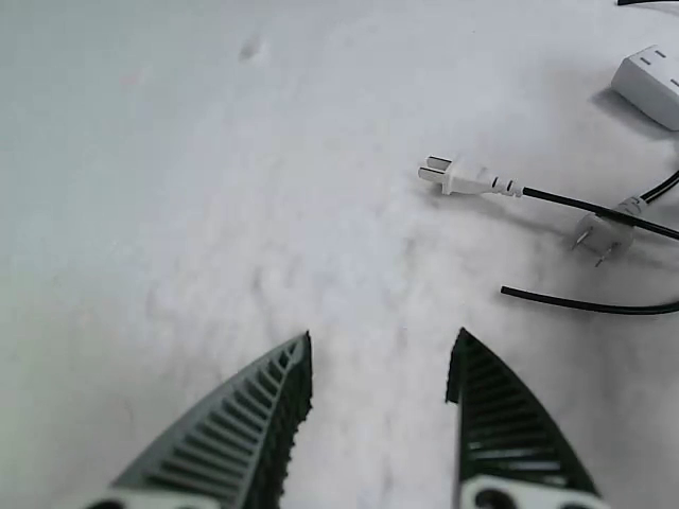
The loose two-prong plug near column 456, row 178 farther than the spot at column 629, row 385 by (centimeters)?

4.8 cm

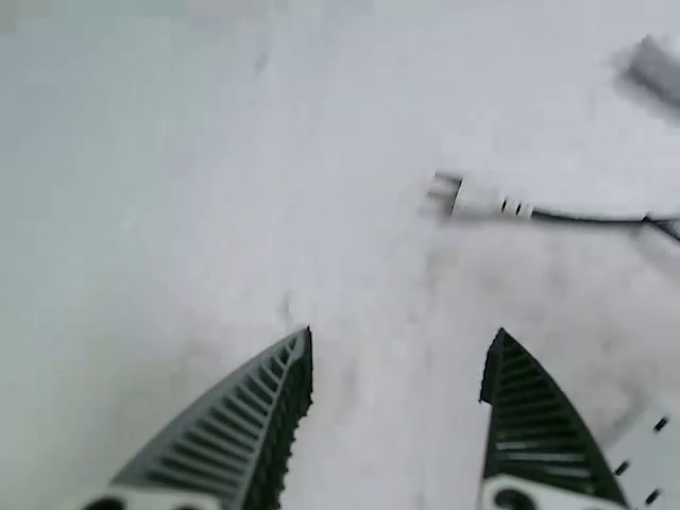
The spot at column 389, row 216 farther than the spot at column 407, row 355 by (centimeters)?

3.9 cm

